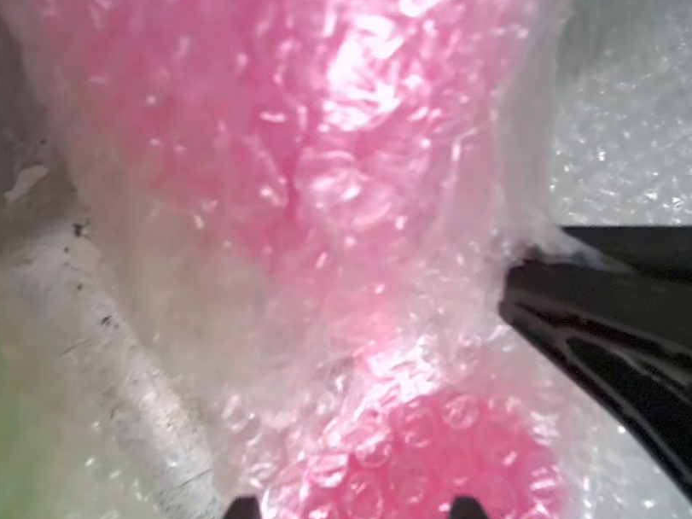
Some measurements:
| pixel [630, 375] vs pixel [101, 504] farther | Pixel [101, 504] |
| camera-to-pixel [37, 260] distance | 5.7 inches |
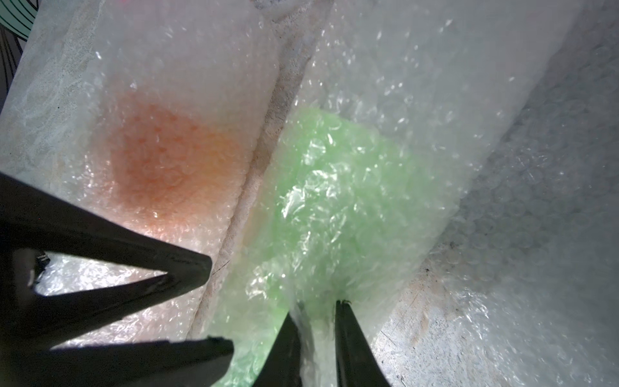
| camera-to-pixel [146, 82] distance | 4.6 inches |
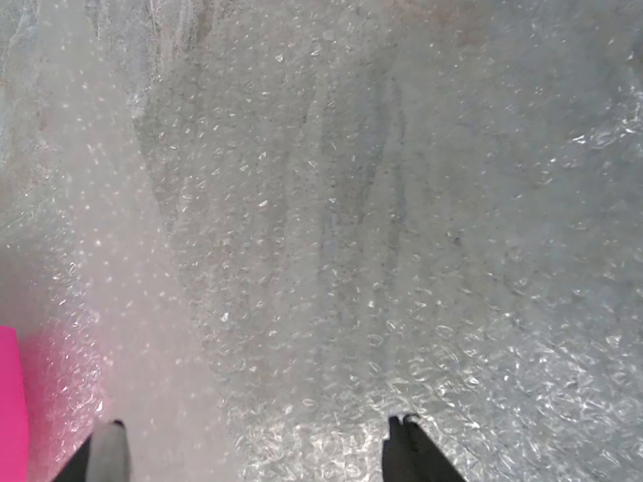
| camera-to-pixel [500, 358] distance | 7.4 inches |
